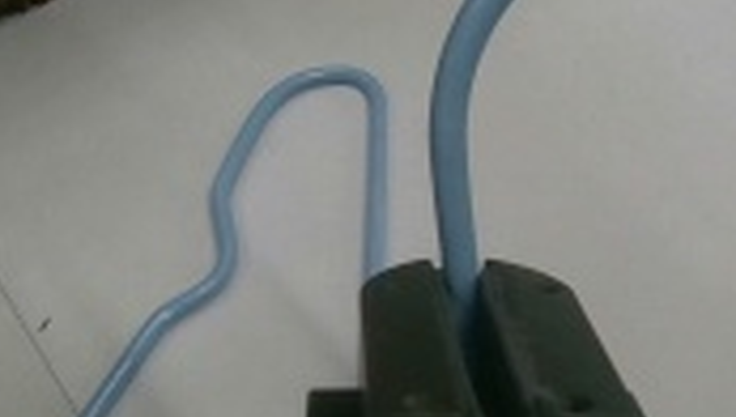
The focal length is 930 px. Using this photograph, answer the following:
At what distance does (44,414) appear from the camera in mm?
203

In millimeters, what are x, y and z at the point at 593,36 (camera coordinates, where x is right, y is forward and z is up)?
(65, 272, 49)

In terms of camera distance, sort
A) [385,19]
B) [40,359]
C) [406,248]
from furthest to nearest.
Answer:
1. [385,19]
2. [406,248]
3. [40,359]

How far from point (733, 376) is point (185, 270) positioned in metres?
0.134

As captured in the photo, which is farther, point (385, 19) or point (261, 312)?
point (385, 19)

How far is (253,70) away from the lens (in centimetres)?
25.8

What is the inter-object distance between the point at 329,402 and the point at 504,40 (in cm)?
19.8

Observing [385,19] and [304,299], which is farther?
[385,19]

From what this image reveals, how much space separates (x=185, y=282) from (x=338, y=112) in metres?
0.064

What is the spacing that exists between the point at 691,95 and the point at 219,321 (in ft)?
0.476

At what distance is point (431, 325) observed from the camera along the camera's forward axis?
0.092 meters

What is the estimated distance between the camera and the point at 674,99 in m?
0.260

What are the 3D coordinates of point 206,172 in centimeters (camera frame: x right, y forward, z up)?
(-4.1, 24.0, 0.9)

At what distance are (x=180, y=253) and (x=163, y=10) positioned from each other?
3.12 inches

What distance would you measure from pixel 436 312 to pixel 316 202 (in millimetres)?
145

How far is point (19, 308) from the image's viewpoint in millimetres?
216

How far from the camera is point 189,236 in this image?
0.752 feet

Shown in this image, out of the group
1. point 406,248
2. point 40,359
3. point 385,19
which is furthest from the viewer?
point 385,19

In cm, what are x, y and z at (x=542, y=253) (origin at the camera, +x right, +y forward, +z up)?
(4.4, 23.3, -1.2)

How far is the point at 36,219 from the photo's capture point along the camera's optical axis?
22.9 centimetres

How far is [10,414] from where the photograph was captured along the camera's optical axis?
0.664ft

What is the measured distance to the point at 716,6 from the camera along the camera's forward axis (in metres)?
0.280
